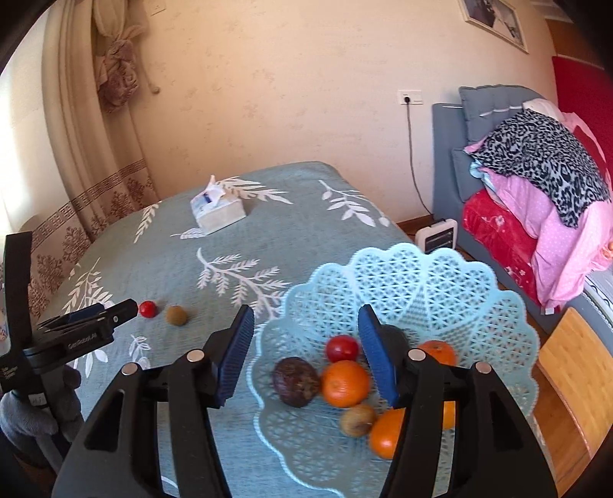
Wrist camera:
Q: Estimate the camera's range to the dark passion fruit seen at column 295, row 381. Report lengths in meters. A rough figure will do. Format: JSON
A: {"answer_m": 0.15}
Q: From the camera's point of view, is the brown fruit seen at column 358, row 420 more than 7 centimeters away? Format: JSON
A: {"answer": true}
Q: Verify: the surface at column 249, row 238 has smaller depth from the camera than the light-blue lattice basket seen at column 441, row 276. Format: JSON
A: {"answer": false}
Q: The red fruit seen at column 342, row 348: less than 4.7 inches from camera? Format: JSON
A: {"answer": false}
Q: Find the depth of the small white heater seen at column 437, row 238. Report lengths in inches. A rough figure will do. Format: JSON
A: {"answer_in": 46}
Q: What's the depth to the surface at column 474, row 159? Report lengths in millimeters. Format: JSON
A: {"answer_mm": 1014}
